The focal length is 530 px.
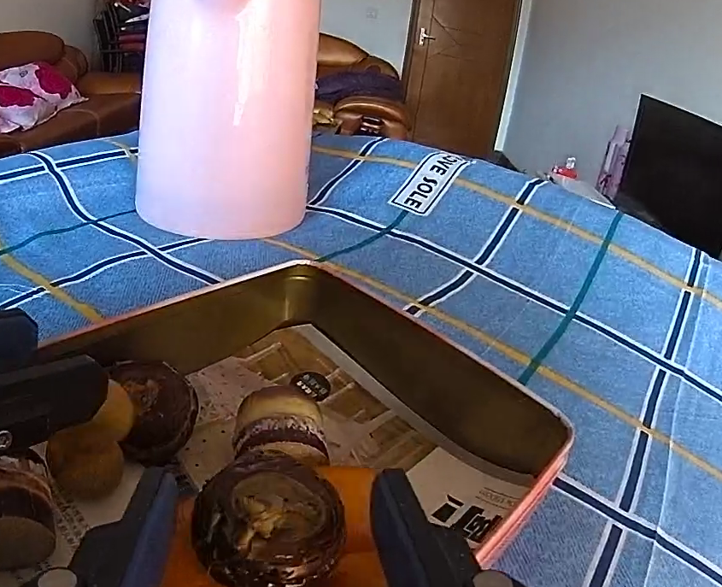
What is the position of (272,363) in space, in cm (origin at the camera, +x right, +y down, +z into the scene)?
(-4.2, 3.3, 24.4)

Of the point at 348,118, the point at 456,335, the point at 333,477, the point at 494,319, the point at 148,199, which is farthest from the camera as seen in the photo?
the point at 348,118

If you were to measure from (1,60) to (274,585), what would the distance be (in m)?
3.221

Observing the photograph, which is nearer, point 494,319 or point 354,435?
point 354,435

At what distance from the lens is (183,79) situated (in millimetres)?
318

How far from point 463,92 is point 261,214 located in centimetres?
420.9

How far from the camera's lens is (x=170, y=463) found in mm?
180

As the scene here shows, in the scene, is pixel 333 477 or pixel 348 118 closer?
pixel 333 477

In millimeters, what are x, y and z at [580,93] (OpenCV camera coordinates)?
(1355, -1208, 2816)

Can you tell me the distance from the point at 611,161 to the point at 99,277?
7.809 ft

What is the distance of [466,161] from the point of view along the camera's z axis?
452 millimetres

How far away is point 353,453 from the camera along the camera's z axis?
0.678 ft

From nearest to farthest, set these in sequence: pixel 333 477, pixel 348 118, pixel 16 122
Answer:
pixel 333 477, pixel 16 122, pixel 348 118

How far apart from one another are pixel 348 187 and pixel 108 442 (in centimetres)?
33.7

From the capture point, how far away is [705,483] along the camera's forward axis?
0.743 feet

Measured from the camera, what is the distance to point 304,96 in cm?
36.1

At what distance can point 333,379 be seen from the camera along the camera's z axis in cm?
24.1

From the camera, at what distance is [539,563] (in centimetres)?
17.3

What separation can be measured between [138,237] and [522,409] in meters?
0.277

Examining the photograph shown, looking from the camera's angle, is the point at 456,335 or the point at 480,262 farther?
the point at 480,262

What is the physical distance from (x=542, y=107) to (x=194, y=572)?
3.852m

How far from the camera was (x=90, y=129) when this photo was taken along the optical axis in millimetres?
2300

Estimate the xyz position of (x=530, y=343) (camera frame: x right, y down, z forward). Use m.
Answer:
(0.105, 0.028, 0.311)
